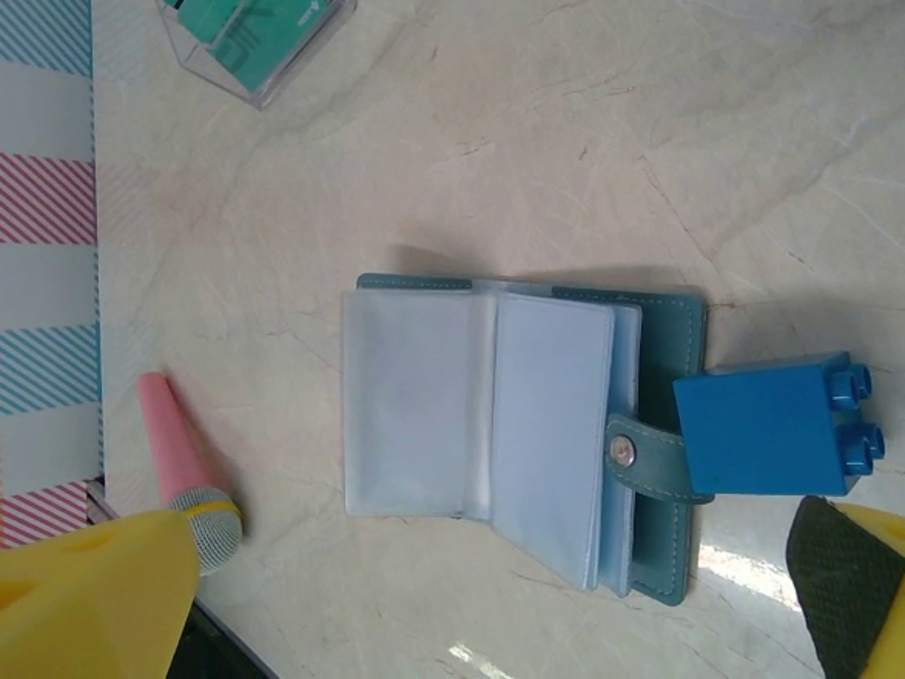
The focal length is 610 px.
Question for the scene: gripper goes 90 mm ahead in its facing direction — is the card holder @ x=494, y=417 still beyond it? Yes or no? yes
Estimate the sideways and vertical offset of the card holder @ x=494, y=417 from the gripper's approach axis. right by 1 mm and down by 69 mm
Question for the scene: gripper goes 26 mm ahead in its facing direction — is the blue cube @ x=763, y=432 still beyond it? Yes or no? yes
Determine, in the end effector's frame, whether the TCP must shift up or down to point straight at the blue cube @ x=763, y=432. down
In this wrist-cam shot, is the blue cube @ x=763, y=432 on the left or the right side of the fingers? right
